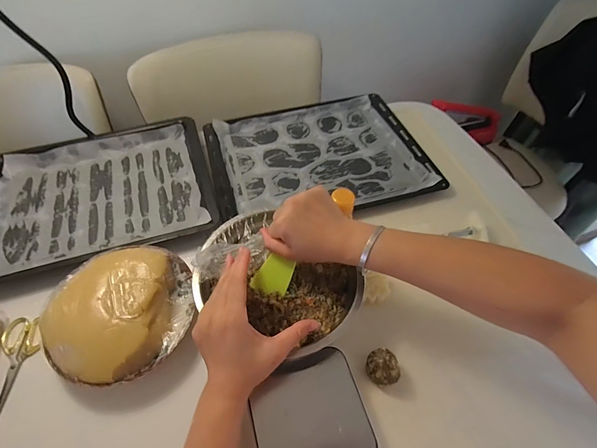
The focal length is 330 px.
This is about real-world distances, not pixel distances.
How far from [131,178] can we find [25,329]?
29.8 cm

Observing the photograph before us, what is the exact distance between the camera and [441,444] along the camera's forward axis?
0.371m

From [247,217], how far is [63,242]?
309 millimetres

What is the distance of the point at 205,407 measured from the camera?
317 millimetres

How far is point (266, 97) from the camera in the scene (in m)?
0.870

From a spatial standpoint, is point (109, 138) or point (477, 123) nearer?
point (109, 138)

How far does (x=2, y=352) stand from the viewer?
1.324 ft

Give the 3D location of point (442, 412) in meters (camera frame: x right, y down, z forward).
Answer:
(0.173, 0.227, 0.392)

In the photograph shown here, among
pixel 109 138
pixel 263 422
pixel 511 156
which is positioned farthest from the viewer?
pixel 511 156

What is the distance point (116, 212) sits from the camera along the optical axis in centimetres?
55.2

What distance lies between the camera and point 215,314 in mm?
342

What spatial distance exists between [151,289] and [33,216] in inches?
12.15

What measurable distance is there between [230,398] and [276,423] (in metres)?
0.064

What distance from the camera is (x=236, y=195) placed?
0.585m

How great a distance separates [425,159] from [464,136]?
126 millimetres

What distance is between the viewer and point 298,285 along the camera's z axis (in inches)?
16.70

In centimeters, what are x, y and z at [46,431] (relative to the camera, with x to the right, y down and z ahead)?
(-32.0, 26.4, 39.1)

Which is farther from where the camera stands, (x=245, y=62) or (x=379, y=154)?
(x=245, y=62)

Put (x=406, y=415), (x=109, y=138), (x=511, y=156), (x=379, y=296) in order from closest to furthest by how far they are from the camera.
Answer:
(x=406, y=415) < (x=379, y=296) < (x=109, y=138) < (x=511, y=156)

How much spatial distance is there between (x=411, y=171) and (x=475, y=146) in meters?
0.154

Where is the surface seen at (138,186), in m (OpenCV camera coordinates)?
(-0.296, -0.068, 0.593)

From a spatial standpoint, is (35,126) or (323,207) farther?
(35,126)

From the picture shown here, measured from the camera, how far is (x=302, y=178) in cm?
61.5
